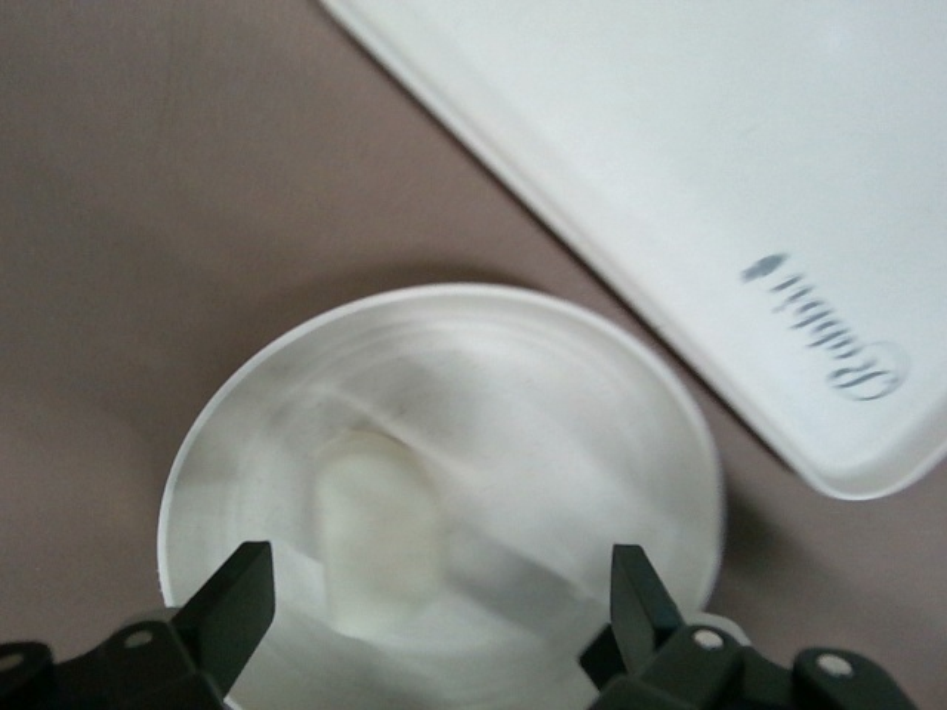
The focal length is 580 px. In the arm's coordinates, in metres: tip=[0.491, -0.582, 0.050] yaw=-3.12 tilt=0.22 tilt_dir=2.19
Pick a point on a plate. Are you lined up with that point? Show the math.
Plate: at (561, 398)
Spot straight below the gripper: (433, 502)
Offset right in the picture ≈ 0.046 m
Offset up in the picture ≈ 0.036 m
Picture right, in the arm's axes = (cos(yaw), sin(yaw)) = (cos(-3.12), sin(-3.12)) = (-1.000, -0.022)
Picture up, in the arm's axes = (-sin(yaw), cos(yaw)) = (0.022, -1.000)
Move = offset right * picture right + offset up * picture up = 0.046 * (-1.000, -0.022) + 0.036 * (0.022, -1.000) = (-0.045, -0.037) m
New position = tip + move = (0.491, -0.582) + (-0.045, -0.037) = (0.446, -0.619) m
Length of the move = sqrt((-0.045)^2 + (-0.037)^2) = 0.058 m
Lined up (within 0.02 m)? 0.058 >= 0.02, so no
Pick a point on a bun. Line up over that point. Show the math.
Bun: at (376, 518)
Spot straight below the gripper: (433, 502)
Offset right in the picture ≈ -0.021 m
Offset up in the picture ≈ -0.004 m
Picture right, in the arm's axes = (cos(yaw), sin(yaw)) = (cos(-3.12), sin(-3.12)) = (-1.000, -0.022)
Picture up, in the arm's axes = (-sin(yaw), cos(yaw)) = (0.022, -1.000)
Move = offset right * picture right + offset up * picture up = -0.021 * (-1.000, -0.022) + (-0.004) * (0.022, -1.000) = (0.021, 0.004) m
New position = tip + move = (0.491, -0.582) + (0.021, 0.004) = (0.512, -0.578) m
Length of the move = sqrt(0.021^2 + 0.004^2) = 0.021 m
Lined up to begin with (within 0.02 m)? 0.021 >= 0.02, so no
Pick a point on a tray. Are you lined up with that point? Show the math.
Tray: at (666, 148)
Spot straight below the gripper: (433, 502)
Offset right in the picture ≈ 0.080 m
Offset up in the picture ≈ 0.119 m
Picture right, in the arm's axes = (cos(yaw), sin(yaw)) = (cos(-3.12), sin(-3.12)) = (-1.000, -0.022)
Picture up, in the arm's axes = (-sin(yaw), cos(yaw)) = (0.022, -1.000)
Move = offset right * picture right + offset up * picture up = 0.080 * (-1.000, -0.022) + 0.119 * (0.022, -1.000) = (-0.077, -0.121) m
New position = tip + move = (0.491, -0.582) + (-0.077, -0.121) = (0.414, -0.703) m
Length of the move = sqrt((-0.077)^2 + (-0.121)^2) = 0.143 m
Lined up (within 0.02 m)? 0.143 >= 0.02, so no
